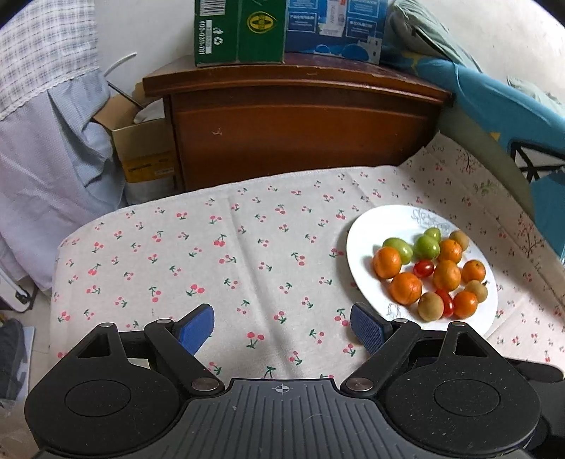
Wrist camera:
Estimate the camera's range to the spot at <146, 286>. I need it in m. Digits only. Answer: 0.24
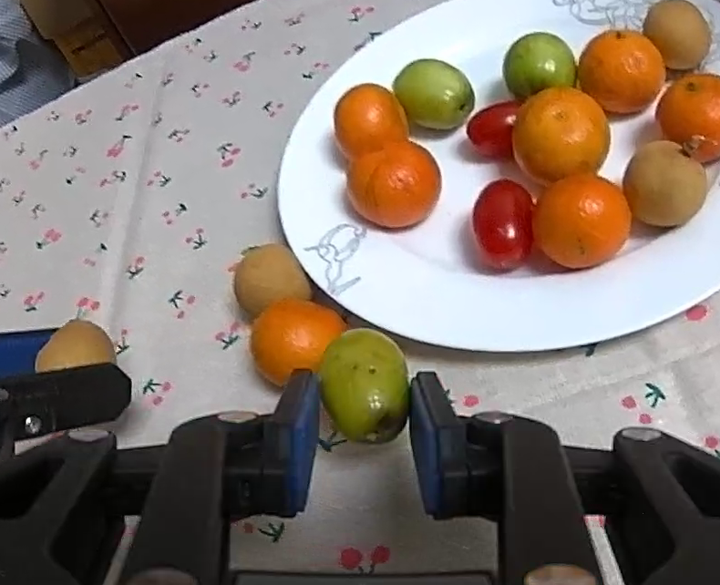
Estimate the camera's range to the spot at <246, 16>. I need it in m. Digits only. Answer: 0.40
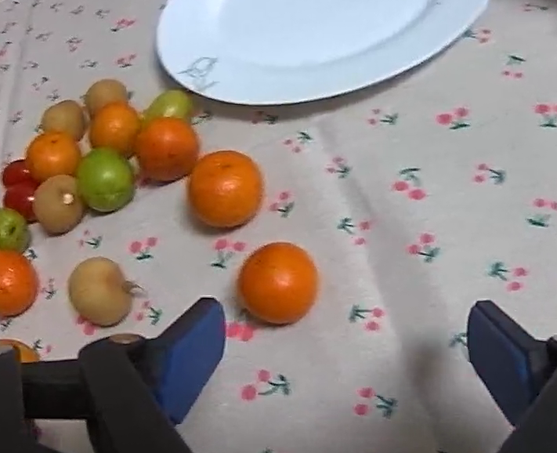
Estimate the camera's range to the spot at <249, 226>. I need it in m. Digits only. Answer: 0.25
